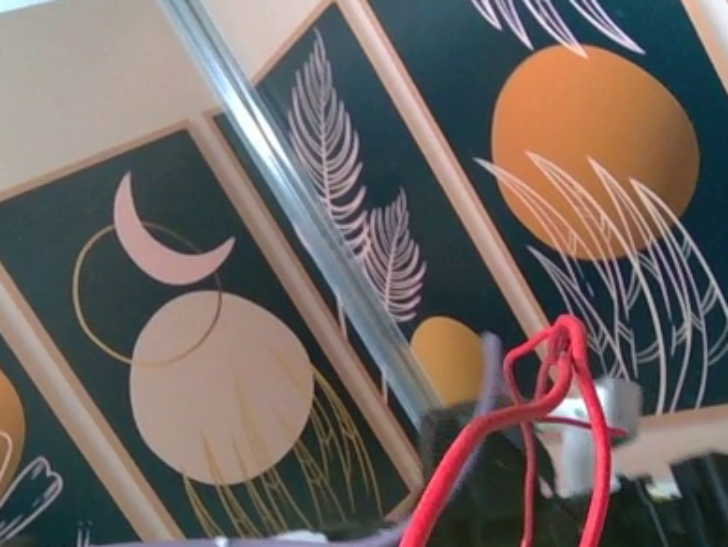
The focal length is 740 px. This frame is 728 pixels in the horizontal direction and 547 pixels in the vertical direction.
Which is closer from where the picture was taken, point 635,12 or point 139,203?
point 635,12

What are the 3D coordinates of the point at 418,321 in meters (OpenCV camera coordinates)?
(0.078, 0.069, 1.058)

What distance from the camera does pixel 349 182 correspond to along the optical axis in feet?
3.370

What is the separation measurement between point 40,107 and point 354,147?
0.390m

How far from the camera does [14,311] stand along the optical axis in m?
0.843

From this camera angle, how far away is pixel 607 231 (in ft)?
2.587

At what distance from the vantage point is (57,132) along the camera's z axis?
0.933 m

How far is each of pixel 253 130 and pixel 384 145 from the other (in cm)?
21.9

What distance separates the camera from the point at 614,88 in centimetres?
71.6

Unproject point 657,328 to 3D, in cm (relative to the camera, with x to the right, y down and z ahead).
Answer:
(32.1, 6.0, 79.5)

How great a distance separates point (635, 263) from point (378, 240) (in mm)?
373

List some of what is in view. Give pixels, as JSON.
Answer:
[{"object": "red cable", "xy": [597, 476]}]

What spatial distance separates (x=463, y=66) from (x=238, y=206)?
0.384 m

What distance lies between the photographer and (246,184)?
106.2 centimetres

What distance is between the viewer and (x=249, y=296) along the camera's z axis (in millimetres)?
1017

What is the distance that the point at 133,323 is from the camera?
0.916m

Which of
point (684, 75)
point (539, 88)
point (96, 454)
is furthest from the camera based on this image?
point (96, 454)

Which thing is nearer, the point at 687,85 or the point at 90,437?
the point at 687,85
